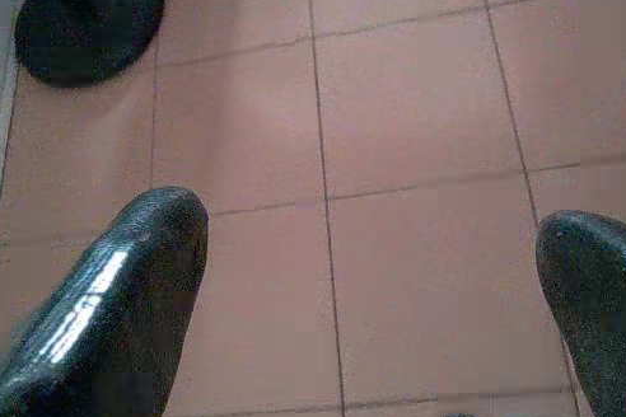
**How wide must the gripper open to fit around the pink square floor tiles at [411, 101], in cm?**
~28.6 centimeters

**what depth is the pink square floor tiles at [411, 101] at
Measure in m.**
~0.826 meters

